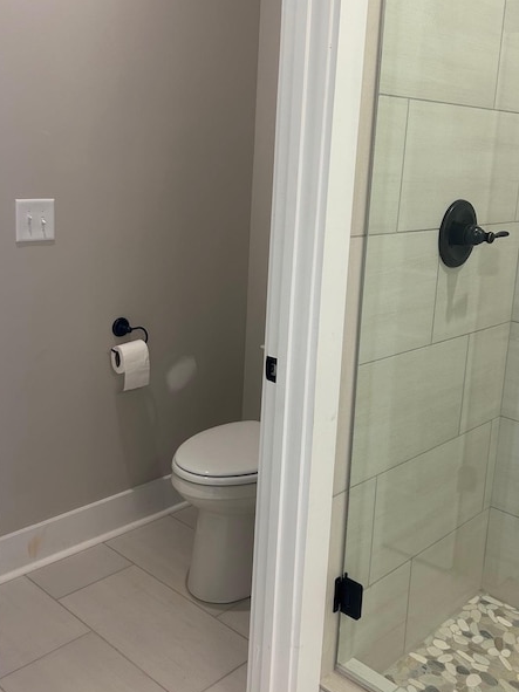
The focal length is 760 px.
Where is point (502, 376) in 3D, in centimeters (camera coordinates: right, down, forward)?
(69, 8, 216)

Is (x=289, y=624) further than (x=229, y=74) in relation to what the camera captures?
No

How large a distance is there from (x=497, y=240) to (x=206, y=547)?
1.25 m

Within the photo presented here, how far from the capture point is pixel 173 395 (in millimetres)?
2845

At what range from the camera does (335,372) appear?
5.42ft

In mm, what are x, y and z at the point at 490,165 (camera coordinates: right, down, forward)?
(586, -458, 1900)

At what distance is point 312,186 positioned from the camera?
150 centimetres

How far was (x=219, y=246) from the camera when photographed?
112 inches

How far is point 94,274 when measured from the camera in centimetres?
247

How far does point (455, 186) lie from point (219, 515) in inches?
46.9

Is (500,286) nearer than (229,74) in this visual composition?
Yes

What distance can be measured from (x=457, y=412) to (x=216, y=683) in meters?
0.95

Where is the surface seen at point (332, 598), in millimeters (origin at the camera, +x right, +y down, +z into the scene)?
(172, 593, 1846)

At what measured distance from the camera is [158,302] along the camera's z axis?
8.86 ft

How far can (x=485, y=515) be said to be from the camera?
2233 millimetres

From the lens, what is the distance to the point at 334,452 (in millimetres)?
1720

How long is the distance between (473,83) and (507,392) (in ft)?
2.89

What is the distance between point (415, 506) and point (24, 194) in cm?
140

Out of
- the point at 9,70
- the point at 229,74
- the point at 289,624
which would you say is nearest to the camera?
the point at 289,624

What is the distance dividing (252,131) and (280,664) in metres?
1.87

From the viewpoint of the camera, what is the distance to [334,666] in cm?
190

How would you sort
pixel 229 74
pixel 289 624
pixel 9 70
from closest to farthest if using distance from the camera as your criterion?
pixel 289 624, pixel 9 70, pixel 229 74
